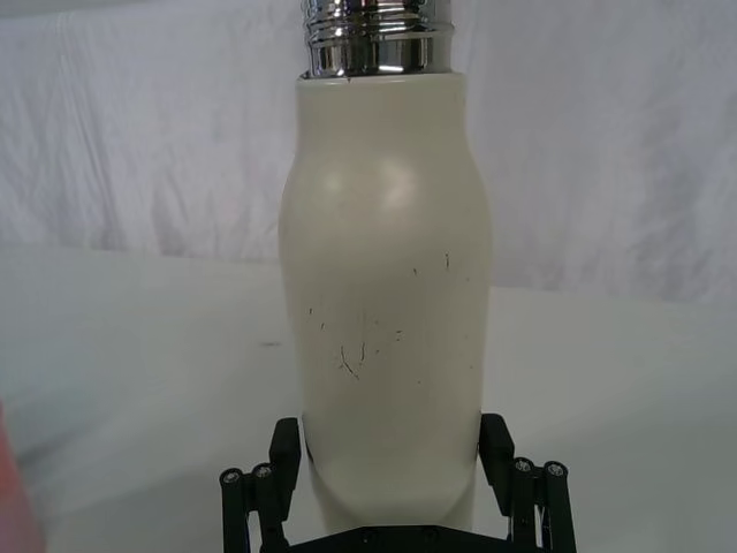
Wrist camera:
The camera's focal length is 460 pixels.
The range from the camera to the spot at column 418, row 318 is 4.8 in.
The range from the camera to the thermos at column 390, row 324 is 4.8 in.
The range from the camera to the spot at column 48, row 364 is 15.1 in.
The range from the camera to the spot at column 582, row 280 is 19.6 in.
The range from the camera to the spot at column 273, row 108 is 21.1 in.
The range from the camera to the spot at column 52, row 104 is 25.1 in.
